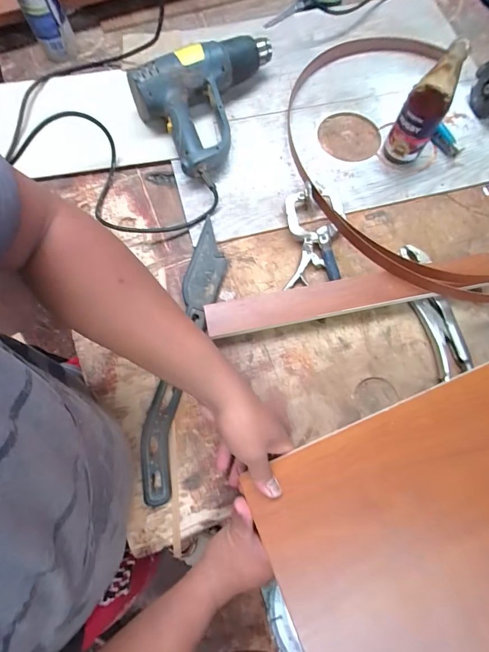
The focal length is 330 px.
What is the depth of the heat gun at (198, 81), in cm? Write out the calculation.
Edge pixels: (127, 72), (256, 71)
Actual size parallel to the image plane ≈ 21.7 cm
Apparent size = √((256 − 127)² + (72 − 71)²) = 129 px
Depth = focal length × actual size / apparent size = 330 × 21.7 / 129 = 55.5 cm
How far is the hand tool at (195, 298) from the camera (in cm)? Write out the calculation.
Edge pixels: (212, 225), (144, 504)
Actual size parallel to the image plane ≈ 40.0 cm
Apparent size = √((212 − 144)² + (504 − 225)²) = 287 px
Depth = focal length × actual size / apparent size = 330 × 40.0 / 287 = 46.0 cm
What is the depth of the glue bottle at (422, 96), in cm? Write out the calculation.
Edge pixels: (465, 39), (391, 162)
Actual size parallel to the image plane ≈ 21.5 cm
Apparent size = √((465 − 391)² + (162 − 39)²) = 144 px
Depth = focal length × actual size / apparent size = 330 × 21.5 / 144 = 49.3 cm
